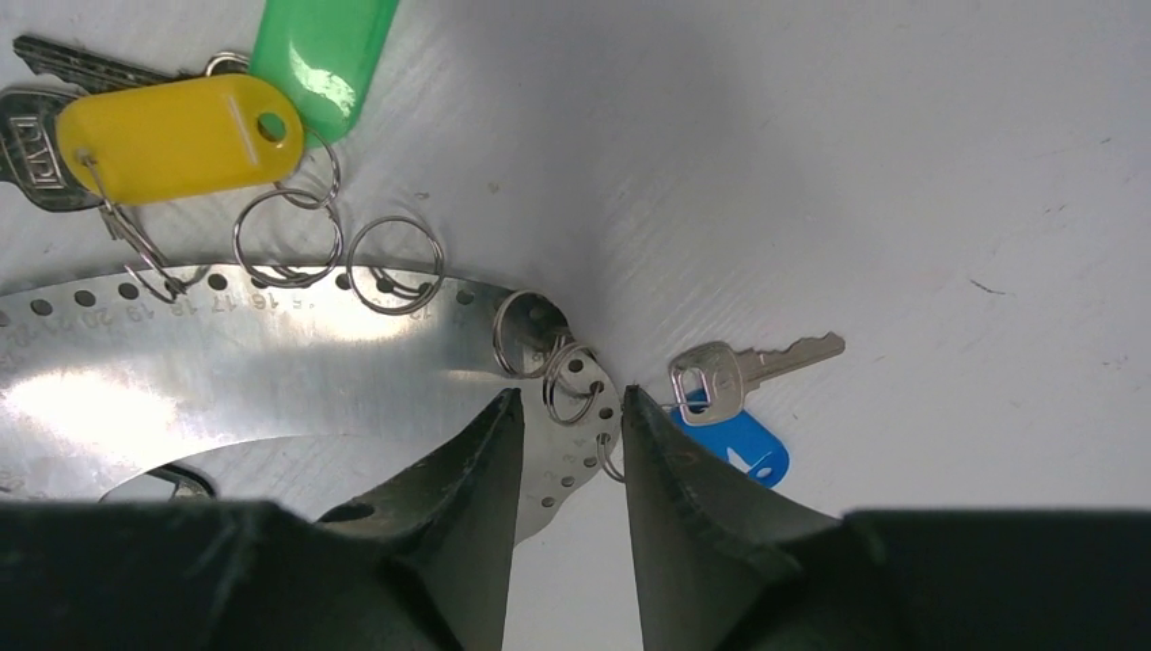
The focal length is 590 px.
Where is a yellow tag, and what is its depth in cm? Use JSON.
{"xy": [197, 136], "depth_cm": 12.2}
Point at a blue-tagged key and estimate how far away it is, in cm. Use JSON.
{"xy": [737, 440], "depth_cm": 18.2}
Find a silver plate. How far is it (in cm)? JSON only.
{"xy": [145, 383], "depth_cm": 15.1}
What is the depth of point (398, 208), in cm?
14.0
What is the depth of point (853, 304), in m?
0.169
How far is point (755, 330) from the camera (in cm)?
16.8
